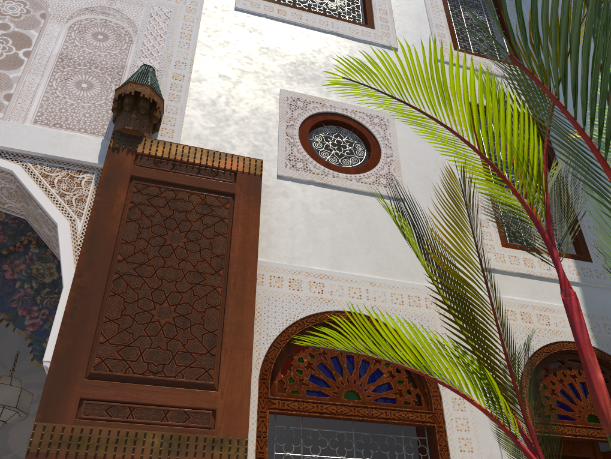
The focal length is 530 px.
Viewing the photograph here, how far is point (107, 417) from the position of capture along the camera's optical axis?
1.39 m

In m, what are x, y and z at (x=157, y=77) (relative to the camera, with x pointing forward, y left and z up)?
(2.40, 0.64, 0.65)

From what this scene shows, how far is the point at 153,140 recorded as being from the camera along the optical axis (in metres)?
2.08

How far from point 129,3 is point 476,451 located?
248 centimetres

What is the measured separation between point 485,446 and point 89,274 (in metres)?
1.42

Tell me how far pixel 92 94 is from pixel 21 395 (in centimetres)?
161

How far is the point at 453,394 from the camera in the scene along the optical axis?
1781 millimetres

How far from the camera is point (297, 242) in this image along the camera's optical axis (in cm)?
204

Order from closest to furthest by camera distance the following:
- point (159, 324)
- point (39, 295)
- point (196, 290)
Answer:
point (159, 324), point (196, 290), point (39, 295)

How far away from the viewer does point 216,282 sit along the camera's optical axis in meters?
1.75

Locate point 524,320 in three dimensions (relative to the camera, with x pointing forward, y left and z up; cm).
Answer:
(208, -88, -36)

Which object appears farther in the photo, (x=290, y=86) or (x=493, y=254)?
(x=290, y=86)

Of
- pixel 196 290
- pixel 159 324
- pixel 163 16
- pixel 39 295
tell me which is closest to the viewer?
pixel 159 324

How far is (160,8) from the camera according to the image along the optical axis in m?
2.71

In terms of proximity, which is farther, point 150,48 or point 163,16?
point 163,16

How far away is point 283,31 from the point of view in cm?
288

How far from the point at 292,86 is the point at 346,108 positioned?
0.27m

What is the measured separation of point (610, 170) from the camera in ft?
3.48

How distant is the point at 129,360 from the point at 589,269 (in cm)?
200

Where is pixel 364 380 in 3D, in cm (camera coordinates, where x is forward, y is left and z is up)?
(175, -20, -51)

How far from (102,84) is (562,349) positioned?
2158mm

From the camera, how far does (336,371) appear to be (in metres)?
1.75

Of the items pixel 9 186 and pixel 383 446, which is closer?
pixel 9 186
